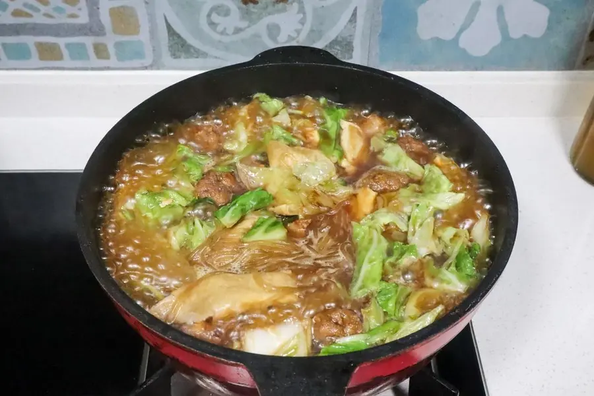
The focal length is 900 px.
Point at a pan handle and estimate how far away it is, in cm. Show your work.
Pixel: (296, 56)
Edge pixels: (249, 61), (344, 62)
Apparent size = √((344 − 249)² + (62 − 61)²) = 95 px
Physical size ≈ 7.7 cm
Distance from the camera = focal length × physical size / apparent size = 900 × 7.7 / 95 = 72.9 cm
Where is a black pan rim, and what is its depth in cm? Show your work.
Pixel: (340, 358)
Edge pixels: (92, 272), (515, 232)
Apparent size = √((515 − 92)² + (272 − 232)²) = 425 px
Physical size ≈ 26.5 cm
Distance from the camera = focal length × physical size / apparent size = 900 × 26.5 / 425 = 56.1 cm
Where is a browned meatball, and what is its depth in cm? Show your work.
Pixel: (383, 180)
Edge pixels: (357, 181), (410, 180)
Apparent size = √((410 − 357)² + (181 − 180)²) = 53 px
Physical size ≈ 4.1 cm
Distance from the camera = focal length × physical size / apparent size = 900 × 4.1 / 53 = 69.6 cm
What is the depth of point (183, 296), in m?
0.619
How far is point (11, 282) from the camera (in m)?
0.753
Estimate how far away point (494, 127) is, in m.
0.906
